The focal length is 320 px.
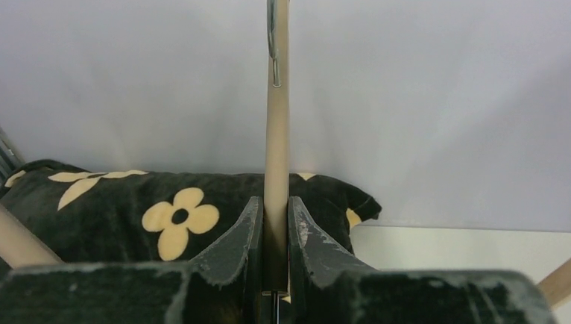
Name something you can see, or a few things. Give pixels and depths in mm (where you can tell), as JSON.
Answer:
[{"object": "black floral blanket", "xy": [109, 208], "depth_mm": 445}, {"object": "wooden hanger", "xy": [277, 148]}]

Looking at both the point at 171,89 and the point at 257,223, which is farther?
the point at 171,89

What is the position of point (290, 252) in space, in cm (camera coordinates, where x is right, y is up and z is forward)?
(0.2, -3.2, 11.5)

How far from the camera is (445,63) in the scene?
0.46 metres

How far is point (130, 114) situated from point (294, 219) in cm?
49.7

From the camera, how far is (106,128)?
21.46 inches

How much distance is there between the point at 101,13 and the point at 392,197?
579 millimetres

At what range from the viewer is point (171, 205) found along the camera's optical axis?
0.45 meters

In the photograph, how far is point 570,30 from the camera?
1.391 feet

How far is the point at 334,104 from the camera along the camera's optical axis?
509 mm

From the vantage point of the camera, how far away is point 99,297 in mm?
32

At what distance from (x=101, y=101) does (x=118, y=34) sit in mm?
124

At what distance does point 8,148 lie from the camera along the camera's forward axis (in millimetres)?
561

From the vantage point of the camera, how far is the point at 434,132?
54.2 centimetres

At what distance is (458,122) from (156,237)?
0.49m

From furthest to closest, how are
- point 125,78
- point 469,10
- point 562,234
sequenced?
1. point 562,234
2. point 125,78
3. point 469,10

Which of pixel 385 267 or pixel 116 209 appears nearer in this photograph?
pixel 116 209

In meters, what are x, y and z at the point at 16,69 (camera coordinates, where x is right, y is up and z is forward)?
(-0.402, 0.139, 0.472)
